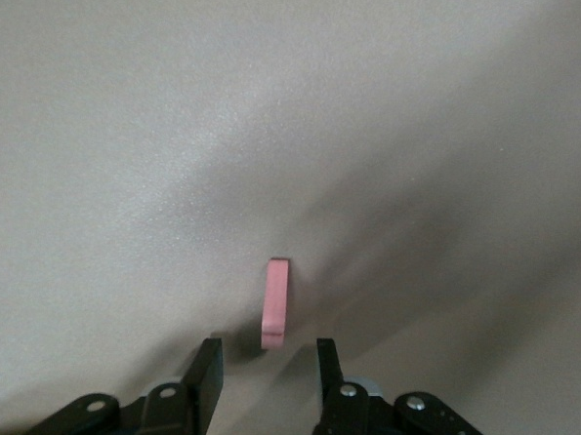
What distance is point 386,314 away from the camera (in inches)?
6.37

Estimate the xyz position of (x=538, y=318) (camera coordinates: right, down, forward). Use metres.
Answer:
(0.109, 0.044, 0.164)

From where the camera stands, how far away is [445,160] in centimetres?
15.6

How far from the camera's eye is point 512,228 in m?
0.160

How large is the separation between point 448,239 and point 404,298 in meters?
0.031

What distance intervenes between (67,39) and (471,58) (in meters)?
0.161

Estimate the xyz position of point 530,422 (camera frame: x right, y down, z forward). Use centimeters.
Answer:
(10.8, 9.3, 16.9)

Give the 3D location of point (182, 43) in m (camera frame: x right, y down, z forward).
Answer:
(-0.043, -0.069, 0.148)

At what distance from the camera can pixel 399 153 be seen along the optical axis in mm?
155

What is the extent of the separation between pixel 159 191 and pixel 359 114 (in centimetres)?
8.7

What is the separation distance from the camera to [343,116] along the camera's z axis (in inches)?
6.03

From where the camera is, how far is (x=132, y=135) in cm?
15.1

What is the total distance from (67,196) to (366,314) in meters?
0.133

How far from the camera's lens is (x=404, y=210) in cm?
15.8

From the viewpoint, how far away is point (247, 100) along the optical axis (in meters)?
0.151

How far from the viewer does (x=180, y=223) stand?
0.155m

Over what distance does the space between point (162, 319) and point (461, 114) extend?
0.494ft

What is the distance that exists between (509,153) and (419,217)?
46 millimetres
